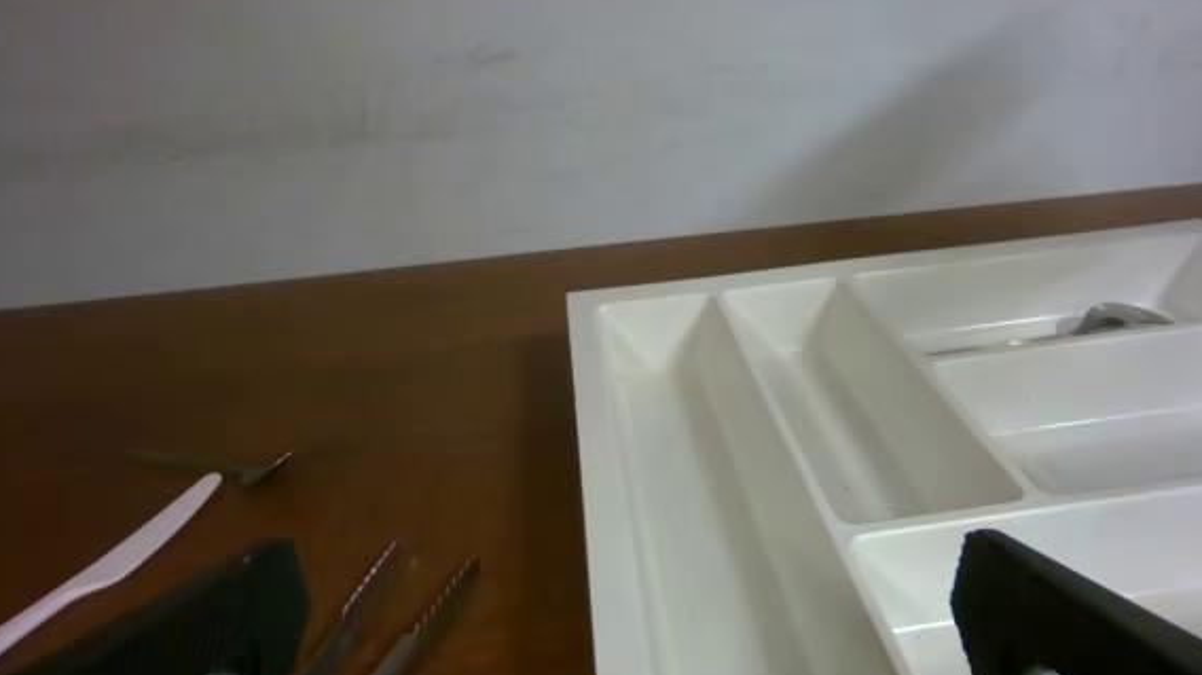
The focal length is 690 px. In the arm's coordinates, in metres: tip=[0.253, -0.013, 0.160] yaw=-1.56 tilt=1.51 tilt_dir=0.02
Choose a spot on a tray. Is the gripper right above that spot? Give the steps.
Tray: pixel (932, 422)
Going straight down, the gripper lands: below the image
Error right in the image: about 0.133 m
Error up in the image: about 0.199 m
Image right, in the arm's axes = (cos(yaw), sin(yaw)) = (cos(-1.56), sin(-1.56)) = (0.011, -1.000)
Image up, in the arm's axes = (-sin(yaw), cos(yaw)) = (1.000, 0.011)
Move = error right * image right + error up * image up = 0.133 * (0.011, -1.000) + 0.199 * (1.000, 0.011) = (0.200, -0.131) m
Target = tip + move = (0.253, -0.013) + (0.200, -0.131) = (0.453, -0.144) m
Length of the move = sqrt(0.200^2 + (-0.131)^2) = 0.239 m
Lined up (within 0.02 m)? 0.239 >= 0.02, so no
